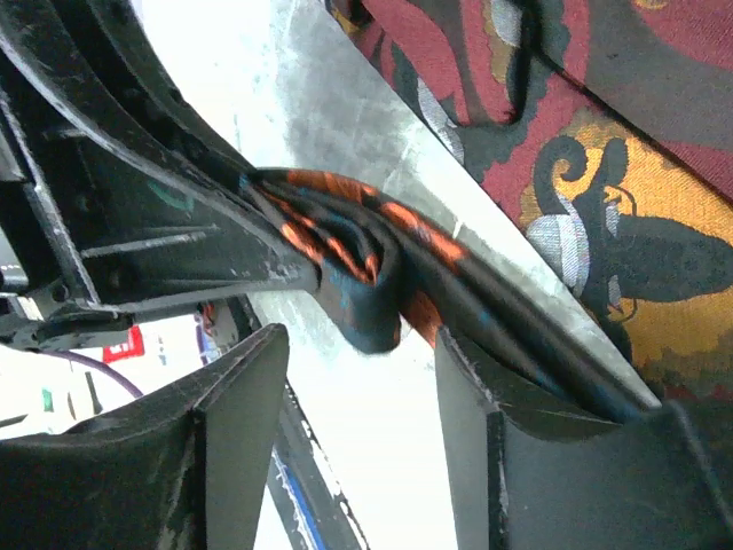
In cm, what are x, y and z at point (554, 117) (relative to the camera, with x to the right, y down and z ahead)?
(4.2, -3.5, 10.8)

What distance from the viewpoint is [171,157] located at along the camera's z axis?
0.524 feet

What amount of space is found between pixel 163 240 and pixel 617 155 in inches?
5.60

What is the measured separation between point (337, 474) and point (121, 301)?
152 mm

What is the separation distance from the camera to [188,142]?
0.171m

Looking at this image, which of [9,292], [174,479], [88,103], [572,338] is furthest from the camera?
[9,292]

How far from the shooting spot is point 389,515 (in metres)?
0.223

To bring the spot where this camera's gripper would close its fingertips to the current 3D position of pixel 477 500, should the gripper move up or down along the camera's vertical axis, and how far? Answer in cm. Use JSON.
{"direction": "down", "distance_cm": 1.9}

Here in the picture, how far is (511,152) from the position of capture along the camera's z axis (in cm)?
12.0

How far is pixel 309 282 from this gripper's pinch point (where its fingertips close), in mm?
30

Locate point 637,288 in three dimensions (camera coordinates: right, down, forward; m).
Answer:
(0.054, 0.003, 0.097)

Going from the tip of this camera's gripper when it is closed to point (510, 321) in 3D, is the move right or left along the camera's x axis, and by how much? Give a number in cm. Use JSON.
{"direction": "right", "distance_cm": 4.0}

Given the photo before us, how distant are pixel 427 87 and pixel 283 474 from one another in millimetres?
286

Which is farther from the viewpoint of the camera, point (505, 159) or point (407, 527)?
point (407, 527)

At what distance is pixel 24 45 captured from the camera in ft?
0.449

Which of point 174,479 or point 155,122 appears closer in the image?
point 174,479

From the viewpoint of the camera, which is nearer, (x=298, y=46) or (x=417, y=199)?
(x=417, y=199)

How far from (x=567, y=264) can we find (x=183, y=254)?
0.131 meters

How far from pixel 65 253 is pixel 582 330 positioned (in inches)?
6.52

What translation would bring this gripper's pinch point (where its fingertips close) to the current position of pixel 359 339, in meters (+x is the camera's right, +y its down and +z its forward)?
(-0.001, 0.003, 0.014)

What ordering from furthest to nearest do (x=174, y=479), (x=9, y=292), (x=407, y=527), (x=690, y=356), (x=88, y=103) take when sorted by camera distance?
(x=407, y=527) → (x=9, y=292) → (x=88, y=103) → (x=690, y=356) → (x=174, y=479)

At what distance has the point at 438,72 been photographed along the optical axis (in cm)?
13.1

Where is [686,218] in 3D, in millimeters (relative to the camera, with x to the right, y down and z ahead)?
(58, -10, 88)

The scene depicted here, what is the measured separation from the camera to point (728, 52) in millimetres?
79

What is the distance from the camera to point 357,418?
23.5 cm

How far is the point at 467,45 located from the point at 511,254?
0.179 feet

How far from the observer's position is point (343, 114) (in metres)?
0.198
